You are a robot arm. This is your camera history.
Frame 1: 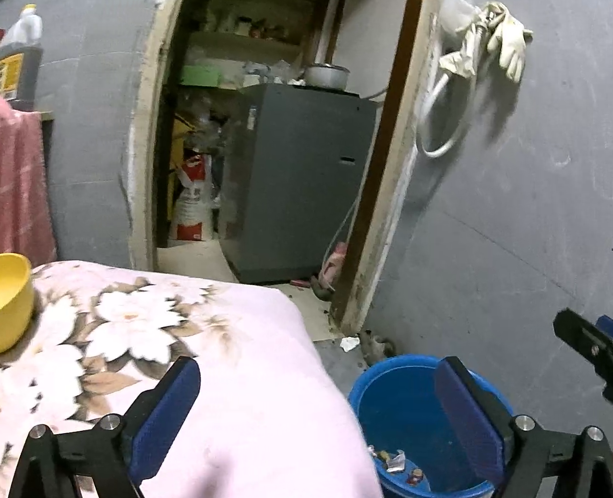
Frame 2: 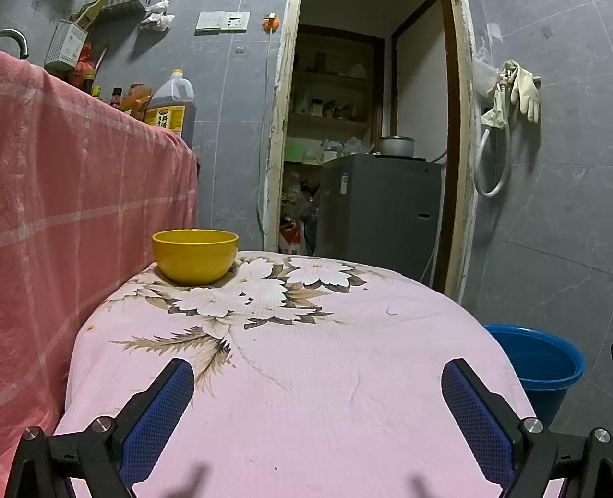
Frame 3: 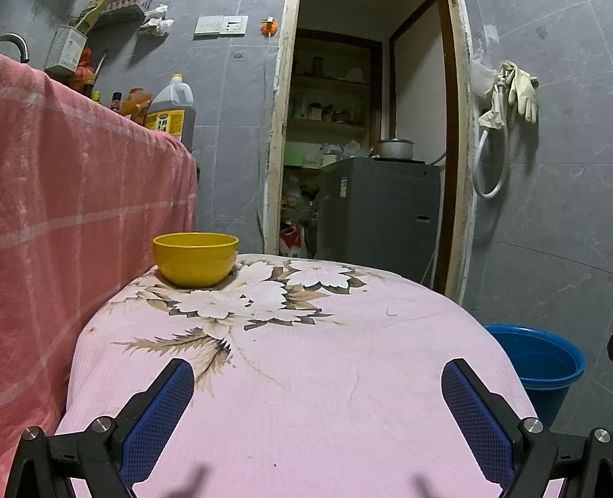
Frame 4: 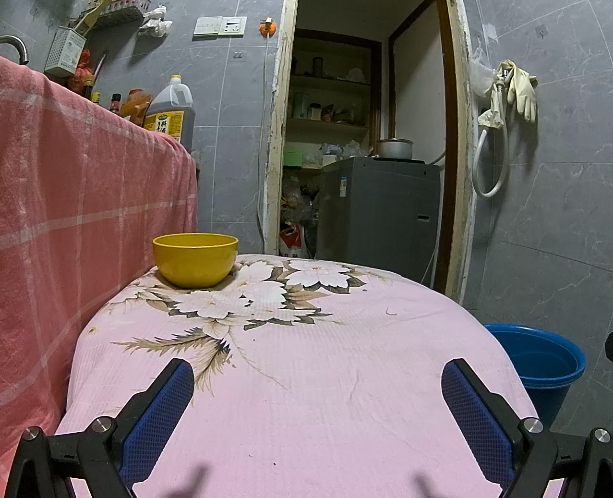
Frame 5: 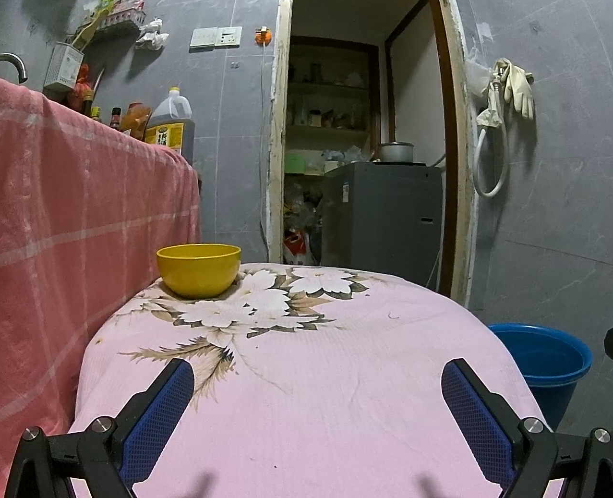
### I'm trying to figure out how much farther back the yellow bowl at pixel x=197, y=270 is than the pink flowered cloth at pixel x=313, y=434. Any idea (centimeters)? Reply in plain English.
Depth difference is 24.2cm.

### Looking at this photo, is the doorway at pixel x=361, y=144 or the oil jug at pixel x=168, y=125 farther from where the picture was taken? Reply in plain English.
The doorway, it's more distant.

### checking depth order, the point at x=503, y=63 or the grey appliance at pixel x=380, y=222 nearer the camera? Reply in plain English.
I'd say the point at x=503, y=63.

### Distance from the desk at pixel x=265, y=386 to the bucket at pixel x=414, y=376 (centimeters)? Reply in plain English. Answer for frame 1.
I'd say 32.1cm.

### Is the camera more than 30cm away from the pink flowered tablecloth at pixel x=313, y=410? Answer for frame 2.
no

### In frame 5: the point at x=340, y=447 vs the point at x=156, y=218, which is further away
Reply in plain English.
I'd go with the point at x=156, y=218.

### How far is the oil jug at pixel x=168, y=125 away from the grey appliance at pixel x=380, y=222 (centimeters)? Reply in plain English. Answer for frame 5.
Straight line: 97.7cm.

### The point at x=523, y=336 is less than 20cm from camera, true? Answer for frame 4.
no

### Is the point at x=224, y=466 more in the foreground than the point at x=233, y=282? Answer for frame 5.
yes

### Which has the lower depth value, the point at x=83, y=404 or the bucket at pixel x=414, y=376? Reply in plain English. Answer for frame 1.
The point at x=83, y=404 is nearer.

